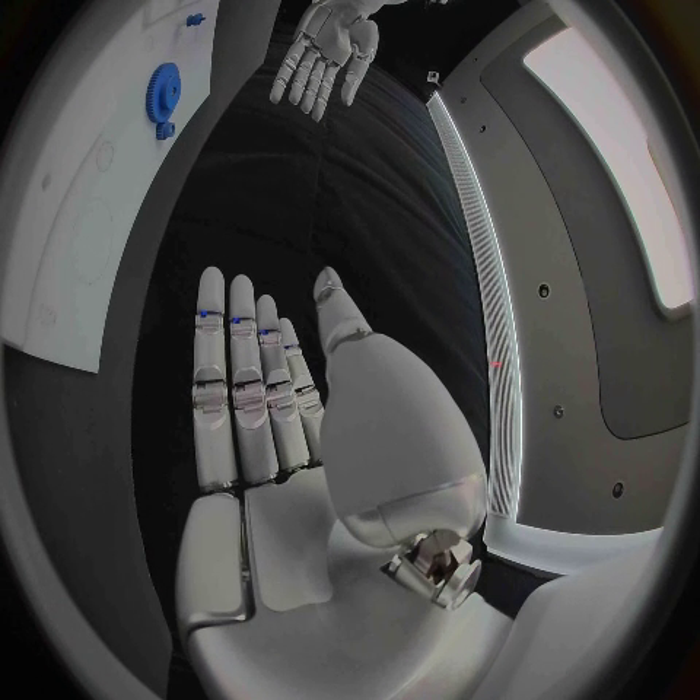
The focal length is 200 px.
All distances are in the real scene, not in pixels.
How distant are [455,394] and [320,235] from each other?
2.909 feet

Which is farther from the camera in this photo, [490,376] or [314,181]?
[490,376]

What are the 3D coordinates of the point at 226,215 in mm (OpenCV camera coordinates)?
(-376, -344, 511)

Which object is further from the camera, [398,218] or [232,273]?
[398,218]

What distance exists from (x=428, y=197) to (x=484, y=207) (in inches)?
26.80

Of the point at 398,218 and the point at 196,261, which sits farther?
the point at 398,218

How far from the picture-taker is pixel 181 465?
1.134 ft

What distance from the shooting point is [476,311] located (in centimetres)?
119.3

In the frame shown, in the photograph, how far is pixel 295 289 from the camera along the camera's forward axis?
1.955ft

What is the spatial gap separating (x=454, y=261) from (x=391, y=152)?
708mm

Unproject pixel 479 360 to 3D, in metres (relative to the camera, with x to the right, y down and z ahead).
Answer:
(0.882, 0.060, 1.118)

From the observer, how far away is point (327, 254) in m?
0.668

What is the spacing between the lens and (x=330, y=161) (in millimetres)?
744

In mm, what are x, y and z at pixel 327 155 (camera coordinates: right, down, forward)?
(-78, -718, 743)

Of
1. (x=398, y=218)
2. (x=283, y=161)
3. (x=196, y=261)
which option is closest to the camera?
(x=196, y=261)

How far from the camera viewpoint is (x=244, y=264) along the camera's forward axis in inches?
20.69

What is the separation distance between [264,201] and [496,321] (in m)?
1.485

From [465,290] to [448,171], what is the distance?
115.6 cm

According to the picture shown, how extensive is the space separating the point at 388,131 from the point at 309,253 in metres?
1.157

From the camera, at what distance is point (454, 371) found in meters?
0.951

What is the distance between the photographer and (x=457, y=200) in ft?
4.610

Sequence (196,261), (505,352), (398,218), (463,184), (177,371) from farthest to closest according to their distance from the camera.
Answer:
(463,184), (505,352), (398,218), (196,261), (177,371)

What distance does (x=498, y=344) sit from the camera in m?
1.118
